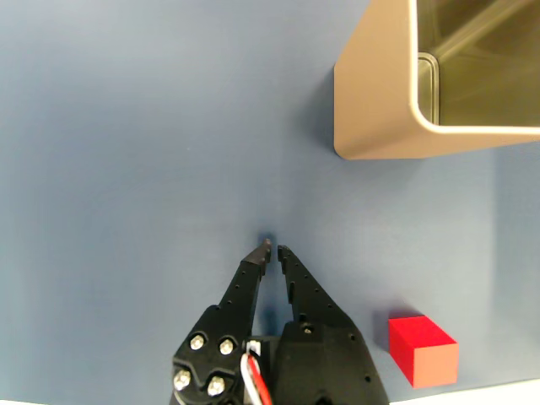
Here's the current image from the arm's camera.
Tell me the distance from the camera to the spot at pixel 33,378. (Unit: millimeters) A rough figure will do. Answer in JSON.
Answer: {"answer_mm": 164}
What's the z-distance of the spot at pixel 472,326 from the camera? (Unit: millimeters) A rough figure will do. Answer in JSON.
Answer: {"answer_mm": 160}
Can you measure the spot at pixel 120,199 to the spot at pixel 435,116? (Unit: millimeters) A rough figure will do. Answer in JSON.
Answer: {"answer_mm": 248}
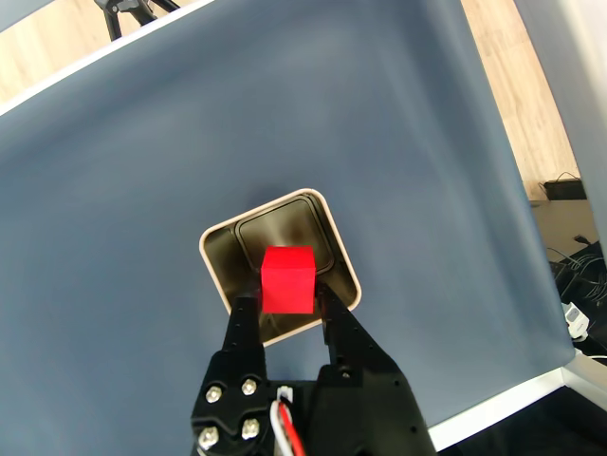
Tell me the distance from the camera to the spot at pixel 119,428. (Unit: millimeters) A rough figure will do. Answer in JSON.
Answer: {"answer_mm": 222}
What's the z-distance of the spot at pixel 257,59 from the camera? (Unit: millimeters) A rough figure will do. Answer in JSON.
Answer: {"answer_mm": 183}
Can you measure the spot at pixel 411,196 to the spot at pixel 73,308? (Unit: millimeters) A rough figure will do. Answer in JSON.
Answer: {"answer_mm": 326}
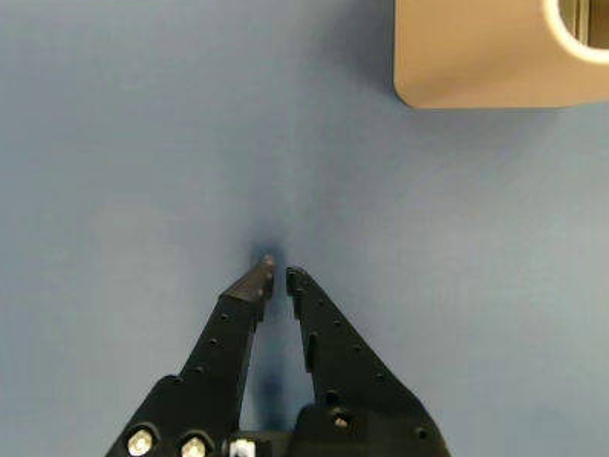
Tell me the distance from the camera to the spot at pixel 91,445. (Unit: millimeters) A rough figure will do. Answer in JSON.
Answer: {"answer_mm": 164}
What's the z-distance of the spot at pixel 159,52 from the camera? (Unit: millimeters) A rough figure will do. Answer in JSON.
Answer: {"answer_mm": 142}
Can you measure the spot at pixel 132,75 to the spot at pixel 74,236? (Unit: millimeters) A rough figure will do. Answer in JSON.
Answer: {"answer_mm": 71}
